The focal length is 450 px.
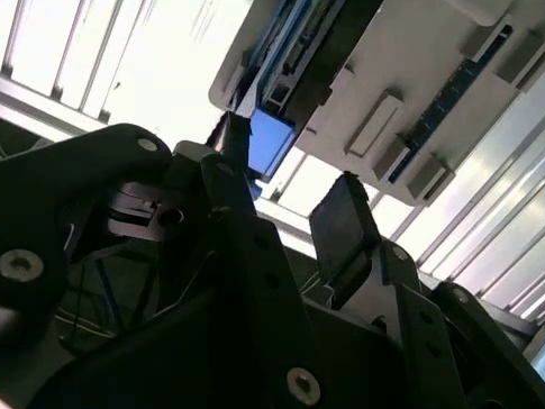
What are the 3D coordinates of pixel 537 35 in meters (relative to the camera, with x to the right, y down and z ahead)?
(0.192, -0.123, 0.324)

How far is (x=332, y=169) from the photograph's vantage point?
386mm

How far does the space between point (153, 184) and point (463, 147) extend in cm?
32.9

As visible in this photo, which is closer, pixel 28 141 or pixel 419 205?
pixel 419 205

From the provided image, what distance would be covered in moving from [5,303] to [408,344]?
0.067 meters

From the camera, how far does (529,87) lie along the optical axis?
0.321 metres

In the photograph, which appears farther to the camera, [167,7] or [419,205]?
[419,205]

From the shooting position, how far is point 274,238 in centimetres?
9.2

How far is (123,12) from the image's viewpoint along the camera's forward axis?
31.8 centimetres

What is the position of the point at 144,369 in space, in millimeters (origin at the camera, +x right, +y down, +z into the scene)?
(-18, 24, 64)

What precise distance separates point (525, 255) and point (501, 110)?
16.1 centimetres

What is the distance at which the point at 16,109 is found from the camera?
13.79 inches

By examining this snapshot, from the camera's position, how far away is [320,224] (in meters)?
0.149

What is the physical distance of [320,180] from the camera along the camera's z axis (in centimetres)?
39.2

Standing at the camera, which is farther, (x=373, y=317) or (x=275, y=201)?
(x=275, y=201)

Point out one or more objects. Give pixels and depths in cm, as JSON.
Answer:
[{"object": "disk", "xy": [319, 30], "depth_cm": 17.9}, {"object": "holder", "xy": [486, 39], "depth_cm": 30.4}]

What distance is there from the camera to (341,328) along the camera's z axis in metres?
0.089

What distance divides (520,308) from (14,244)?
516 millimetres
